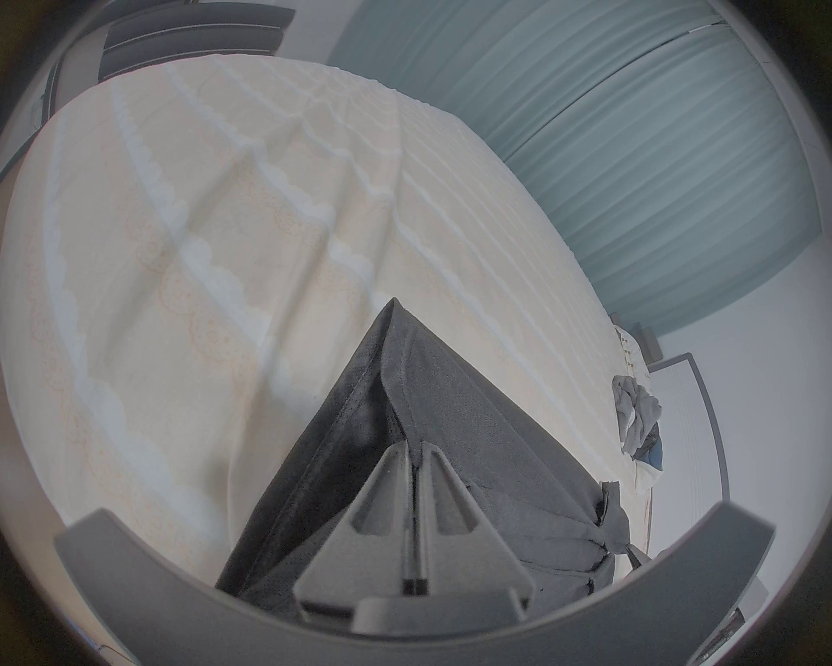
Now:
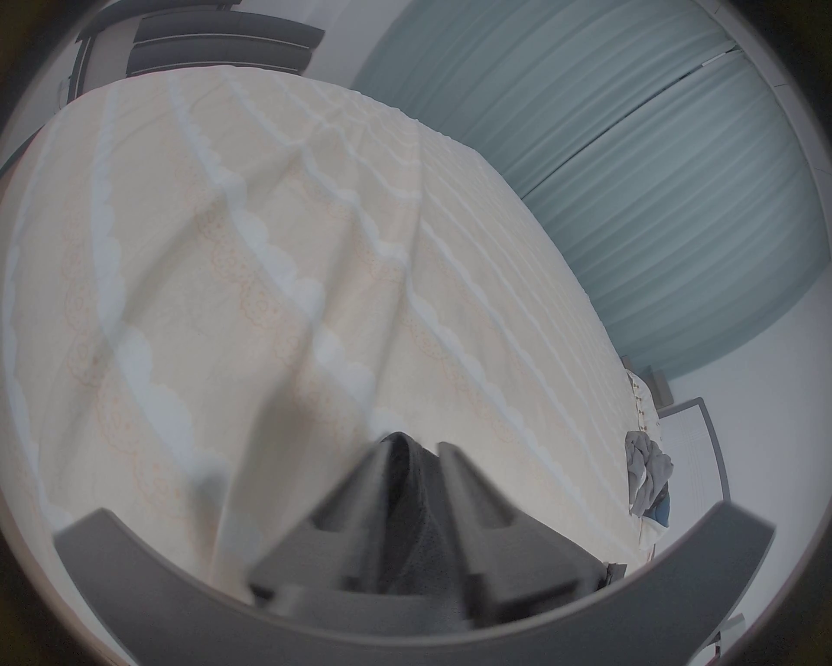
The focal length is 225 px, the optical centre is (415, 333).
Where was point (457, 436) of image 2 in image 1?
[441, 322]
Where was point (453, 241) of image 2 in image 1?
[432, 189]
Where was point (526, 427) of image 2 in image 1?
[503, 332]
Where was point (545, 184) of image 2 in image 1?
[526, 146]
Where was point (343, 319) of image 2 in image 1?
[348, 233]
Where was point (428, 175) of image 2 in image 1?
[408, 137]
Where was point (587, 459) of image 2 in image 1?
[569, 380]
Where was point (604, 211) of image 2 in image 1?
[587, 171]
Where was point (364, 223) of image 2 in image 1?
[357, 172]
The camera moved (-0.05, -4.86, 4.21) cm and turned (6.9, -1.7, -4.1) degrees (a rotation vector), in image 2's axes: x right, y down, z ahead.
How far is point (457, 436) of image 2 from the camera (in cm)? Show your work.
Match in image 1: (441, 322)
Lens distortion: small
With the camera's turn undone = (441, 322) rotated by (-6.9, 1.7, 4.1) degrees = (448, 351)
Shift in y = 351 - 436 = -85 px
Pixels from centre = 351 - 333 = 18 px
Depth = (focal length * move down - pixels from centre * move ahead) / shift = (225 * (-4.86) - 18 * 4.21) / (-85) = (-1093.5 - 75.78) / (-85) = -1169.28 / (-85) = 13.8 cm
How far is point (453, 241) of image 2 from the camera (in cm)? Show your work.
Match in image 1: (432, 189)
Lens distortion: too large to triangulate
Depth by eye ~ 22.8 cm
